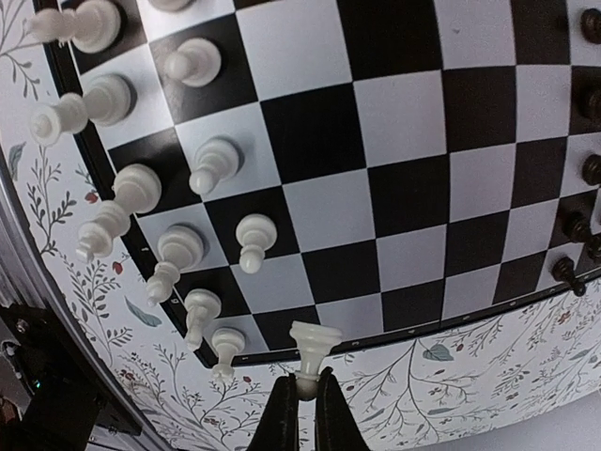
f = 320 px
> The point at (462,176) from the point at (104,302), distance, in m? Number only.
0.208
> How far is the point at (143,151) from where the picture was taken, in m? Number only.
0.108
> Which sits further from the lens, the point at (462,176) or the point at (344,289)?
point at (344,289)
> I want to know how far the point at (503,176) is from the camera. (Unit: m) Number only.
0.114
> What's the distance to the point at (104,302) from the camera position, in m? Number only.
0.173
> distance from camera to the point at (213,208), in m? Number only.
0.121
